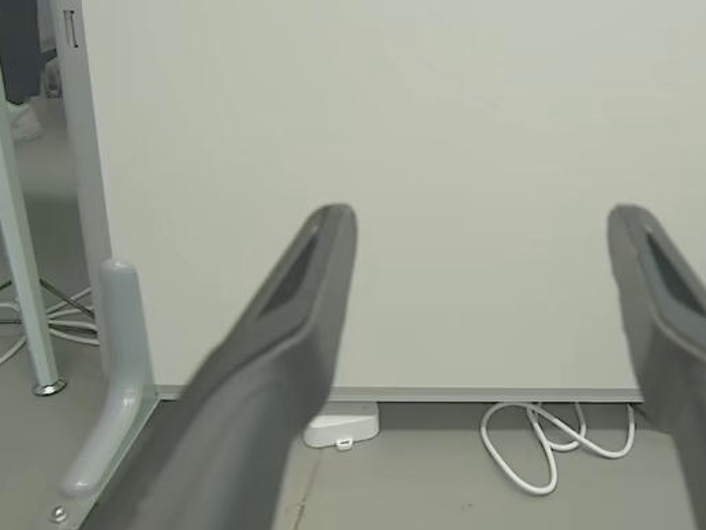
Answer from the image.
Weighing pixel 530,156 against pixel 170,269 for camera distance, the nearer is pixel 530,156.
The segment joining pixel 60,249 and pixel 82,303 has a length of 259 millimetres.
The distance from pixel 170,269 to pixel 542,335 is 433 millimetres.
The distance from the camera to pixel 60,249 is 1448 millimetres.
Pixel 516,36 sits 633 millimetres from the camera.
